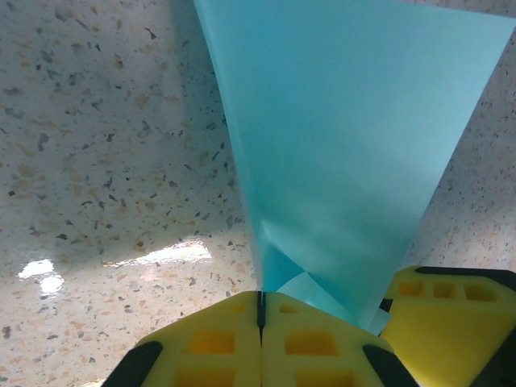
Question: how far do the fingers have to go forward to get to the blue paper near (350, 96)
[centimetres] Leave out the unit.
Answer: 2.3

Question: Where do I need to move, side to side and up and down, to be pointing at the blue paper? [centimetres]
Answer: 2.4 right; 5.7 up

